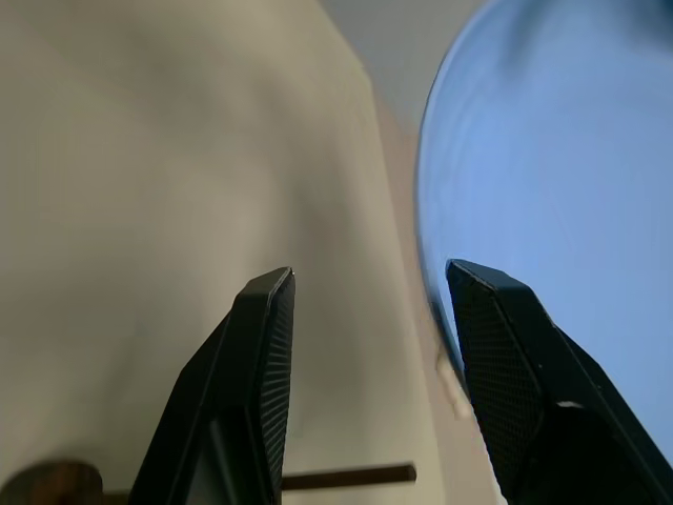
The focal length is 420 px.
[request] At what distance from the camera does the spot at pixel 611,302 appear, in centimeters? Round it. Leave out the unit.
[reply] 14
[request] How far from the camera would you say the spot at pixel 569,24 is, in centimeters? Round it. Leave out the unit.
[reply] 14
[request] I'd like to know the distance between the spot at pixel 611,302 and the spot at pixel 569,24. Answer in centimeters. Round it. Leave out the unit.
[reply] 10
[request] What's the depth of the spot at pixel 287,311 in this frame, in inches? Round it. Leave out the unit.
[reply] 4
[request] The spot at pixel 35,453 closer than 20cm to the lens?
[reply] yes
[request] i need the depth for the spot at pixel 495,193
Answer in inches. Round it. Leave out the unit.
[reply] 5
